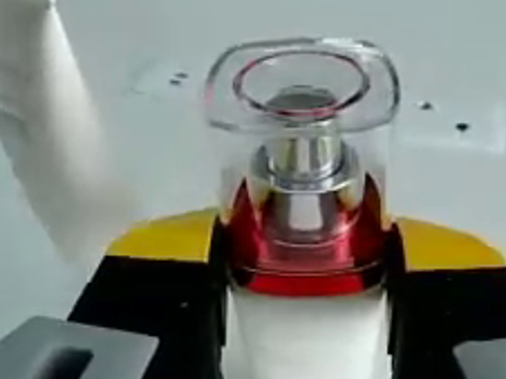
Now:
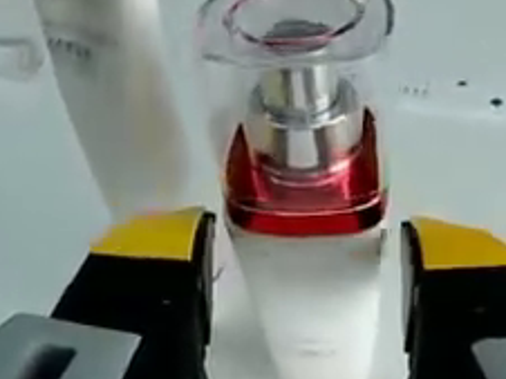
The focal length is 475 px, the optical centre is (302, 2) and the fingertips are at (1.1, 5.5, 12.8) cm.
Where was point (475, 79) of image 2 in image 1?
[447, 97]
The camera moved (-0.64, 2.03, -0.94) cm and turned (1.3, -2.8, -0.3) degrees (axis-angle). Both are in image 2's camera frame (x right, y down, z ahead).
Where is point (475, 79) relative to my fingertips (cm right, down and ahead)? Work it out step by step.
Match in image 1: (447, 97)
Lens distortion: large, but it has little effect on this depth
Without the rotation = (447, 97) rotated by (-1.3, 2.8, 0.3) degrees = (473, 111)
Shift in y = 111 - 79 = 32 px
Pixels from centre = 111 - 2 = 109 px
Depth = (focal length · move down - pixels from centre · move ahead) / shift = (475 · 2.03 - 109 · (-0.94)) / 32 = (964.25 - (-102.46)) / 32 = 1066.71 / 32 = 33.3 cm
Right of the camera ≈ 12.9 cm
Down from the camera ≈ 5.8 cm
Offset = (right, down, depth) - fingertips = (12.9, 5.8, 33.3) - (1.1, 5.5, 12.8) = (11.8, 0.3, 20.5) cm
Is that point where the fingertips would close? no
